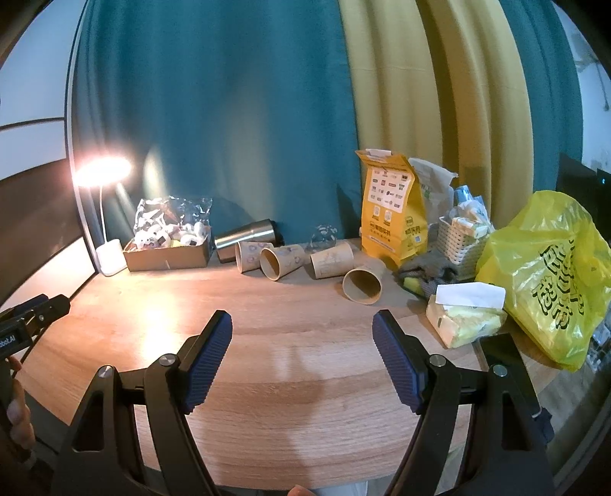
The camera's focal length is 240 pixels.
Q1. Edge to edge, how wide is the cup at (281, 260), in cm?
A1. That'd be about 5.8 cm.

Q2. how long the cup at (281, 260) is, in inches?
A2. It measures roughly 4.0 in.

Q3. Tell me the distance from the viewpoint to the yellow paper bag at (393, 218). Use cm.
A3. It's roughly 45.2 cm from the lens.

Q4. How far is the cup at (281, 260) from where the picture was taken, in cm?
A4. Somewhere near 47.4 cm.

